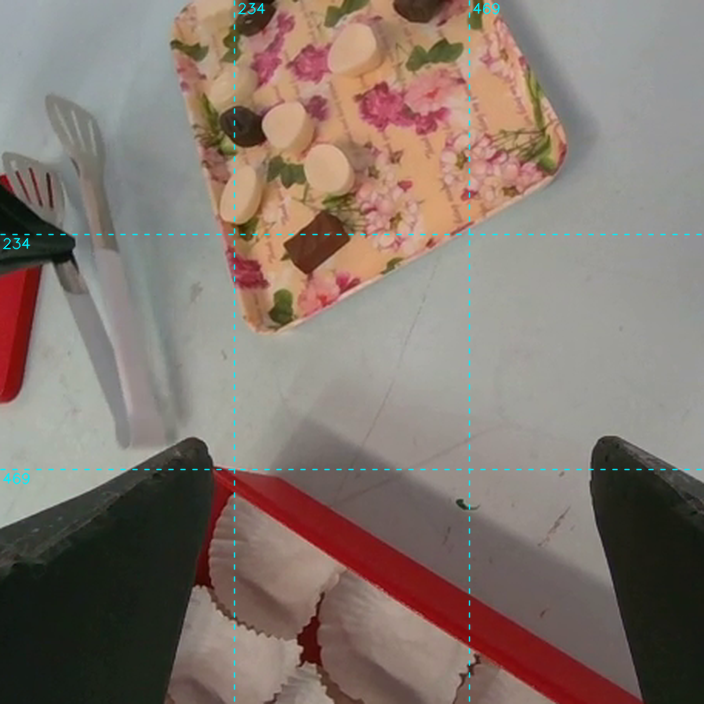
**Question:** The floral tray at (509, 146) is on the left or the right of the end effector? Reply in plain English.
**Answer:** For alignment with the floral tray at (509, 146), the direction of travel is right.

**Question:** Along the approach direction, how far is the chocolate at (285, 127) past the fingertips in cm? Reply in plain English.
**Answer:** The gripper's remaining advance to be level with the chocolate at (285, 127) is 30.7 centimeters.

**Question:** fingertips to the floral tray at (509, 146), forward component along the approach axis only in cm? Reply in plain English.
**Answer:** Depth-wise, along the approach, the floral tray at (509, 146) lies in front of the fingers by 25.3 centimeters.

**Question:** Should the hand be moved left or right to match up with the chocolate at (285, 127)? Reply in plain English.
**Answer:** Relative to my fingers, the chocolate at (285, 127) is on my left.

